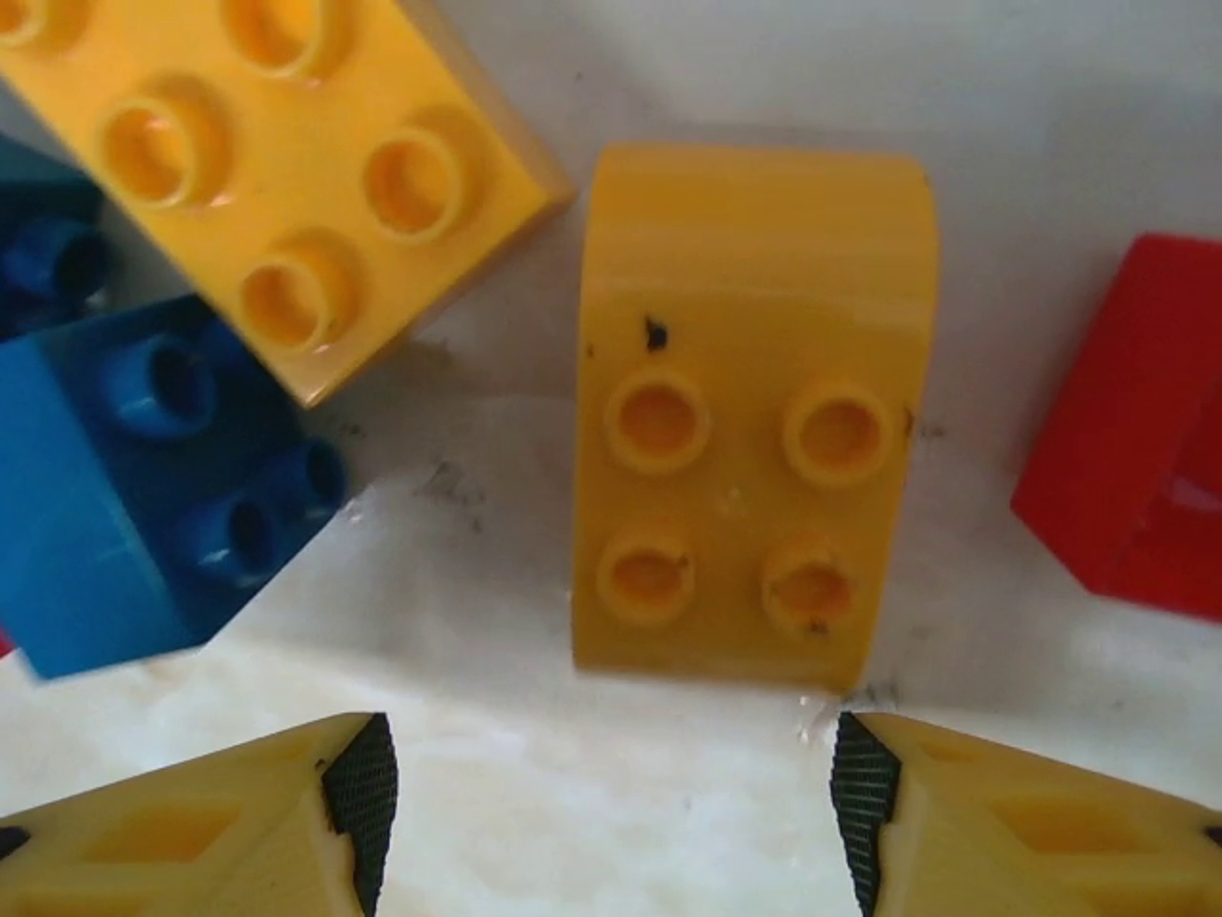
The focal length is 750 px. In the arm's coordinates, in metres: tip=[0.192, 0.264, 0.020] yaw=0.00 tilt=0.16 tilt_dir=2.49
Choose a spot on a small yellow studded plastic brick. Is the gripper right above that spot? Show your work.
Small yellow studded plastic brick: pixel (753, 442)
Spot straight below the gripper: (626, 688)
Offset right in the picture: about 0.013 m
Offset up in the picture: about 0.043 m
Picture right, in the arm's axes = (cos(yaw), sin(yaw)) = (cos(0.00), sin(0.00)) = (1.000, 0.000)
Picture up, in the arm's axes = (-sin(yaw), cos(yaw)) = (0.000, 1.000)
Move = offset right * picture right + offset up * picture up = 0.013 * (1.000, 0.000) + 0.043 * (0.000, 1.000) = (0.013, 0.043) m
Target = tip + move = (0.192, 0.264) + (0.013, 0.043) = (0.205, 0.307) m
Length of the move = sqrt(0.013^2 + 0.043^2) = 0.045 m
Lined up (within 0.02 m)? 0.045 >= 0.02, so no
